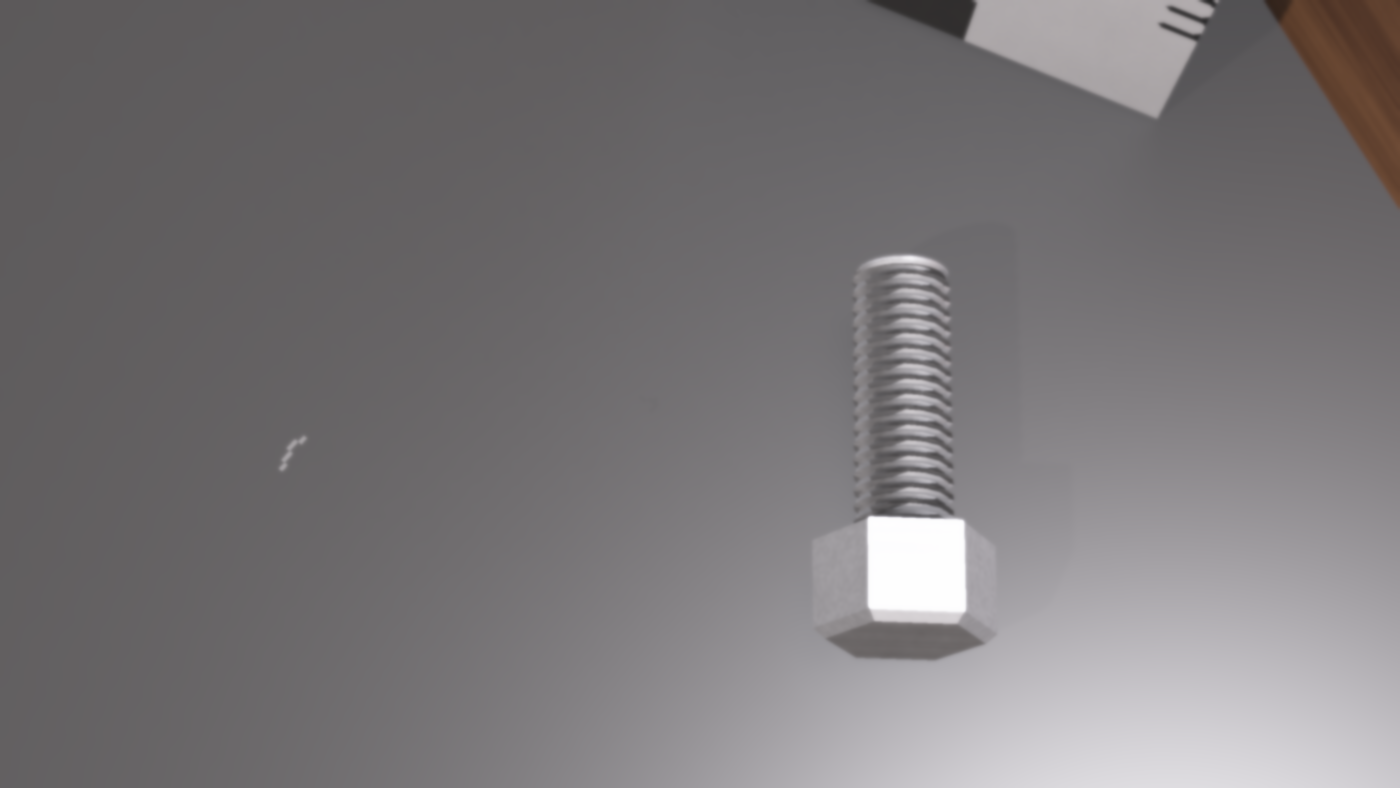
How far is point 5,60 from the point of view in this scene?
1.542 ft

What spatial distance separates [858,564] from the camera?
427 millimetres

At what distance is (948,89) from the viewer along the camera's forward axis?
1.579 feet

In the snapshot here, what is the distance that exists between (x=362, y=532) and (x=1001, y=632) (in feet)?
0.34

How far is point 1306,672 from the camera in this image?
450 mm

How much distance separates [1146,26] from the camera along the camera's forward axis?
1.499 ft

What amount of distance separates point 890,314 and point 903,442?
0.02 m

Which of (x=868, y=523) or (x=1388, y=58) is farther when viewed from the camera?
(x=1388, y=58)

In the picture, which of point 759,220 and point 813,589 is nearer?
point 813,589

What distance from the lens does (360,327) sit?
458 mm

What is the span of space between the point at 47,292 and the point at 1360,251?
0.719 feet

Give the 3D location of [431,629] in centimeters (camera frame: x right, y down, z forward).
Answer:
(-4.2, 3.7, 44.2)

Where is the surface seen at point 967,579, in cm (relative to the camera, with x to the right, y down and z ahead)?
(4.1, 2.8, 42.6)

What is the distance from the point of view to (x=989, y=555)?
437 millimetres

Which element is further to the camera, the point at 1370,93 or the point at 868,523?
the point at 1370,93

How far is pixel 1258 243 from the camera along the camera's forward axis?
476 millimetres
